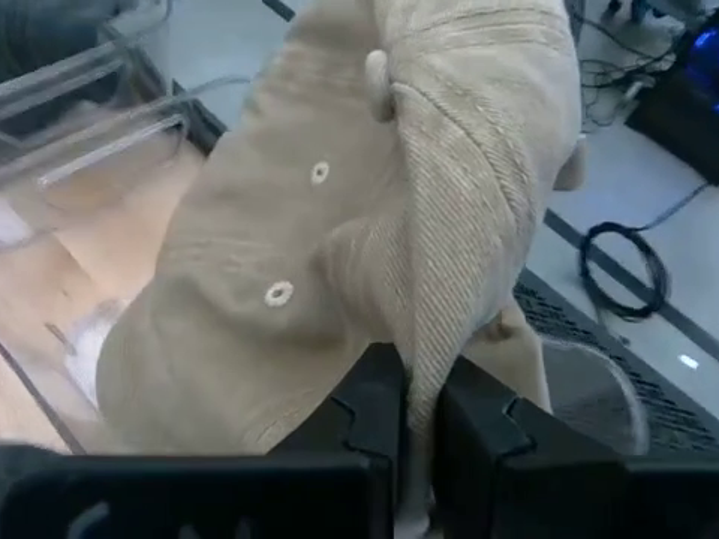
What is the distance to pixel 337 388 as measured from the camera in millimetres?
79

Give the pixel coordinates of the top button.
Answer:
(378, 68)

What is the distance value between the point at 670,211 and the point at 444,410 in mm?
2171

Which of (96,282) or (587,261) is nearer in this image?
(96,282)

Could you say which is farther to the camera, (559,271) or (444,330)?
(559,271)

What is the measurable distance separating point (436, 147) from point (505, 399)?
5.4cm

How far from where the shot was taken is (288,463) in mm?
35

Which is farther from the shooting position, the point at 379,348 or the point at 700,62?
the point at 700,62

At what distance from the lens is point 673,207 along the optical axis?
1890mm

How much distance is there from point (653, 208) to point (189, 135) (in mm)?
1958

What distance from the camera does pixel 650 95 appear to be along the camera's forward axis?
2031 mm

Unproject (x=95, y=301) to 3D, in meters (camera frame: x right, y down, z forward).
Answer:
(-0.157, 0.019, 0.287)

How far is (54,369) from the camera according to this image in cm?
26.3

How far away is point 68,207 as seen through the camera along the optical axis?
315mm

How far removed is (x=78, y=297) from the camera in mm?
286

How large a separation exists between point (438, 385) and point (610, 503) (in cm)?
4.6

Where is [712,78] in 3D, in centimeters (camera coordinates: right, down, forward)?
(136.9, -74.2, 186.7)

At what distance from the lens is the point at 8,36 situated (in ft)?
0.81
